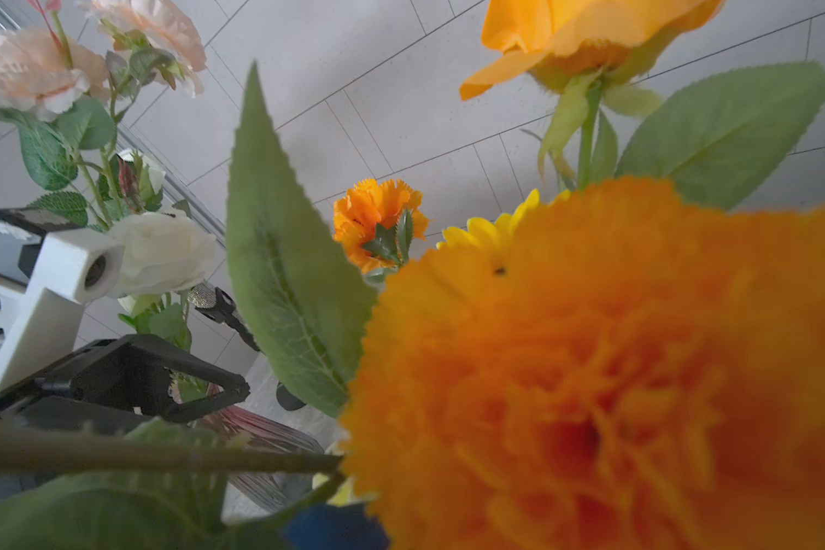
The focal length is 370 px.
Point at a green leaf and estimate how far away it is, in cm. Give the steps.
Location: (727, 128)
Opposite edges: (686, 87), (771, 172)
Span in the image = sqrt((771 - 686)^2 + (172 - 87)^2) = 120 px
Actual span ≈ 3.4 cm
Depth = focal length * actual span / span in the image = 370 * 3.4 / 120 = 10.5 cm
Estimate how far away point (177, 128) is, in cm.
67.5
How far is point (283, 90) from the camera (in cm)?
53.9
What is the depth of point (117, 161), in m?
0.282
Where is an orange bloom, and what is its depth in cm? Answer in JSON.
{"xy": [374, 203], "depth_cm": 23.6}
